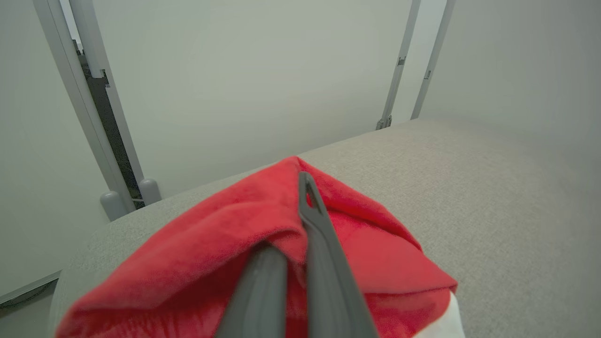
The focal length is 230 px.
closer one? the seat seen at column 493, row 197 / the point at column 127, row 103
the seat seen at column 493, row 197
Could you estimate how far the point at column 303, row 42 is from the camera in cm?
roughly 66.0 cm
How far off is the point at column 449, row 71 from whoever took this picture in cm?
roughly 85.9 cm
Between the point at column 288, row 148 and the point at column 101, row 116, what's closest to the camera?
the point at column 101, row 116
Quick one: depth of the point at column 467, row 65 in cm?
roughly 80.2 cm
Can you measure the seat seen at column 493, row 197 to the point at column 101, row 116 in cm?
roughly 73.8 cm
What's the z-distance of the point at column 72, row 66 from the camera in cm?
roughly 38.5 cm
For the log: distance between the point at column 127, row 103 and the point at column 467, row 65 in cm?
roughly 105.0 cm
